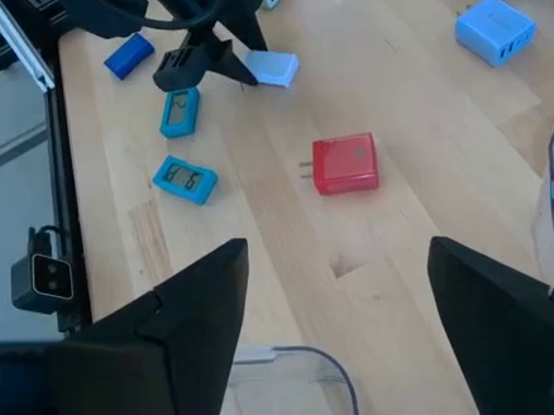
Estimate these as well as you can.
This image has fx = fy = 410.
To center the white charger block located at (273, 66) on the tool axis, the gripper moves five centimetres to the left and two centimetres up.
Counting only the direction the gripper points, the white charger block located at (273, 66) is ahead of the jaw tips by thirty-seven centimetres.
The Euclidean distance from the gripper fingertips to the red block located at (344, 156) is twenty-six centimetres.
